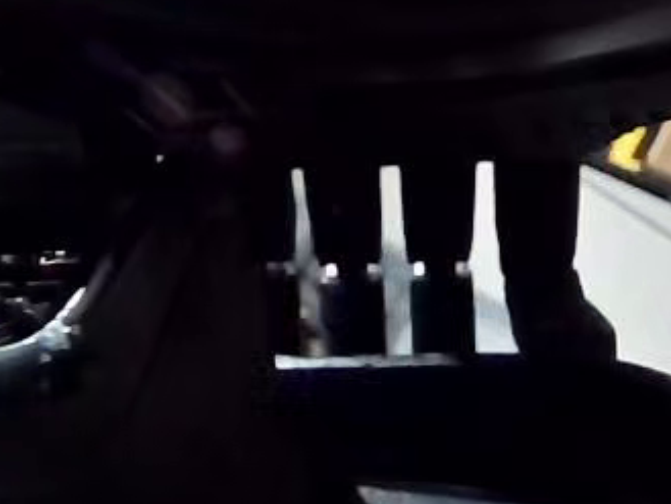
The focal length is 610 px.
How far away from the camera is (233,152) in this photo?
0.067m

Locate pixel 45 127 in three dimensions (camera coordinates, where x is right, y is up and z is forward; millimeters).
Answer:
(-29, 12, 62)

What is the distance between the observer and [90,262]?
0.065 m

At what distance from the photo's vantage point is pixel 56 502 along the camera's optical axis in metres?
0.060

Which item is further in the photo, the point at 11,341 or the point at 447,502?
the point at 447,502

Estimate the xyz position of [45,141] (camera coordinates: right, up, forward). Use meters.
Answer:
(-0.029, 0.011, 0.062)

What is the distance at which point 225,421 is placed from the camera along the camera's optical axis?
0.070 metres

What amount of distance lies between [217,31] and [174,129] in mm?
12

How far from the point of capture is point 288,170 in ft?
0.252

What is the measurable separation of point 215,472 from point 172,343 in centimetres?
1.7

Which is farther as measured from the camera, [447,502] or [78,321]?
[447,502]

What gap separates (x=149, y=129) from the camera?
2.48 inches

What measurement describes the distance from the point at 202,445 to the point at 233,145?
33 millimetres

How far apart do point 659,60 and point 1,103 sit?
0.067m

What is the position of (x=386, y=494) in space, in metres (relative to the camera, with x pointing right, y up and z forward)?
(0.009, -0.043, 0.110)

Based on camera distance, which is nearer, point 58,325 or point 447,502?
point 58,325

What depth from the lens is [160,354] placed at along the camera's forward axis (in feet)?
0.205

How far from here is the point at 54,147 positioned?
6.2cm

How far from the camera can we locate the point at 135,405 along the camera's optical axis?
0.199ft
